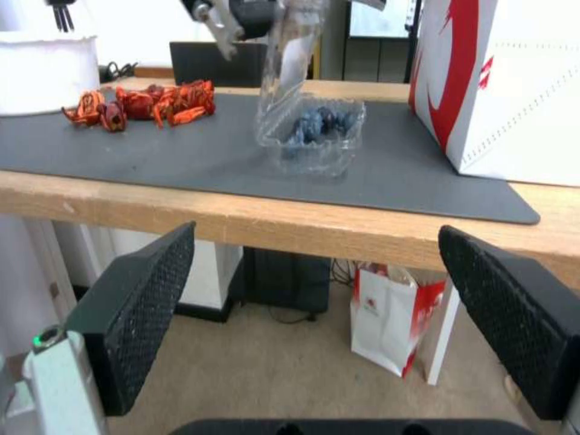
the lid at (289,45) depth value:
27.3cm
estimated depth of pixel (224,360):
113.2cm
est. distance pixel (156,400) to the lid at (289,45):
107.3cm
nearer of pixel (156,400) and pixel (372,46):
pixel (156,400)
